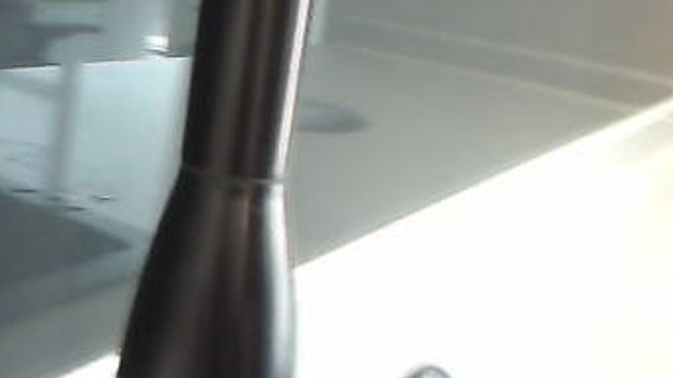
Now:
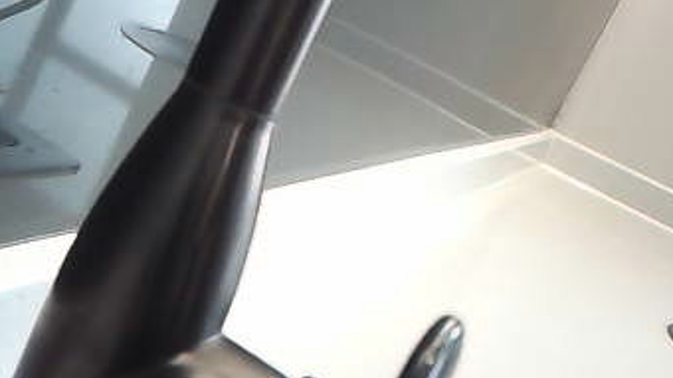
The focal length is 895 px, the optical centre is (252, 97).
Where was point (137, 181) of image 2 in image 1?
[161, 276]
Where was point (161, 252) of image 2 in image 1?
[201, 342]
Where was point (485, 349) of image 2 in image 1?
[667, 343]
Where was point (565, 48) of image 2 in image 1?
out of view
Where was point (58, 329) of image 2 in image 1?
out of view
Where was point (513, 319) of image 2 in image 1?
out of view
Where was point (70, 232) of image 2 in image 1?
hidden
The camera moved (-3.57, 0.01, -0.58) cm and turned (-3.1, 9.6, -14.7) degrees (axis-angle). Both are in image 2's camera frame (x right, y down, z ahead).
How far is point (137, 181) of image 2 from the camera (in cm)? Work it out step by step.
Match in image 1: (161, 276)
Lens distortion: small
Without the rotation = (161, 276) rotated by (3.1, -9.6, 14.7) degrees = (-30, 183)
Shift in x = -30 - 137 = -167 px
Pixels from centre = -30 - 252 = -282 px
Depth = (focal length * move right - pixels from centre * move ahead) / shift = (895 * (-3.57) - (-282) * (-0.58)) / (-167) = (-3195.15 - 163.56) / (-167) = -3358.71 / (-167) = 20.1 cm
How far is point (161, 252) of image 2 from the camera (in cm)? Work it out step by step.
Match in image 1: (201, 342)
Lens distortion: small
Without the rotation = (201, 342) rotated by (3.1, -9.6, 14.7) degrees = (-5, 257)
Shift in x = -5 - 161 = -166 px
Pixels from centre = -5 - 252 = -257 px
Depth = (focal length * move right - pixels from centre * move ahead) / shift = (895 * (-3.57) - (-257) * (-0.58)) / (-166) = (-3195.15 - 149.06) / (-166) = -3344.21 / (-166) = 20.1 cm
